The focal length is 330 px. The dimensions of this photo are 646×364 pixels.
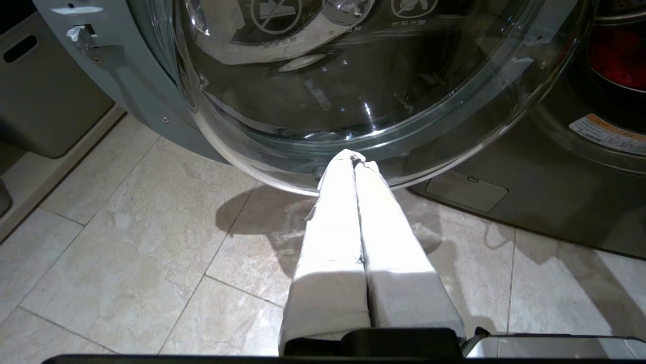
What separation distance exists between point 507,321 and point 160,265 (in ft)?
2.528

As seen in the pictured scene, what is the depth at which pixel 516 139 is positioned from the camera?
0.607 metres

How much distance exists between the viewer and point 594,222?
2.286 feet

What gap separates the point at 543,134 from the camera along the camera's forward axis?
1.903ft

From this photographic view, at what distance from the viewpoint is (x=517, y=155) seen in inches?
24.86

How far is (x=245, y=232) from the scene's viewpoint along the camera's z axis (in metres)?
0.786

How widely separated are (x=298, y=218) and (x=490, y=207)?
455mm

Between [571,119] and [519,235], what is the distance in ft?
1.109

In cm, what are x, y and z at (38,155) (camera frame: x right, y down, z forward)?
(-74.0, -7.7, 85.7)

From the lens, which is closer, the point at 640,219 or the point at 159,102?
the point at 159,102

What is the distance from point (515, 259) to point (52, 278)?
105.6 centimetres

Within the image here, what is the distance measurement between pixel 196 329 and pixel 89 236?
357mm

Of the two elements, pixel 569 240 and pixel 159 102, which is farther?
pixel 569 240

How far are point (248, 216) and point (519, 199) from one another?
0.620 m

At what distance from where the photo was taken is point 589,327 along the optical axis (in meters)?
0.689

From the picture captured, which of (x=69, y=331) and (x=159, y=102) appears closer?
(x=159, y=102)

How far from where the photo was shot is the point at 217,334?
0.676 m

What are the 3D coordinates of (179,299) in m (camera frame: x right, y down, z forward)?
(-0.305, 0.245, 0.709)

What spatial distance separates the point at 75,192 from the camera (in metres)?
0.840

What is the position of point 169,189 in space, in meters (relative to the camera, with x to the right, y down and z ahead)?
(-0.388, 0.011, 0.841)

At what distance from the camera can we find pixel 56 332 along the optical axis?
67.8 cm
